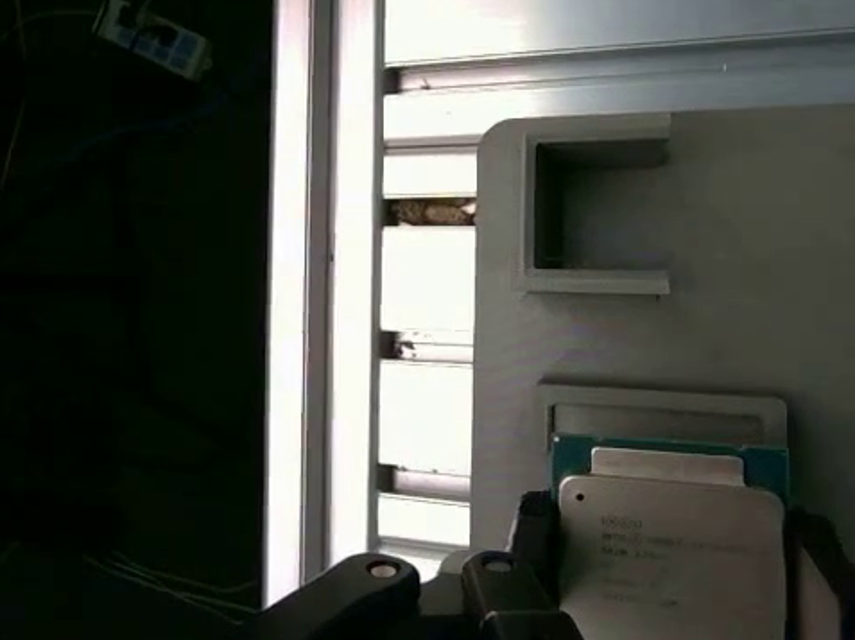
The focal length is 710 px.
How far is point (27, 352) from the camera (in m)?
1.579
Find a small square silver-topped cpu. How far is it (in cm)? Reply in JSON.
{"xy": [674, 583], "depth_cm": 13.6}
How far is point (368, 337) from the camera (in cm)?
22.8
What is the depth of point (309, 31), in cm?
23.4
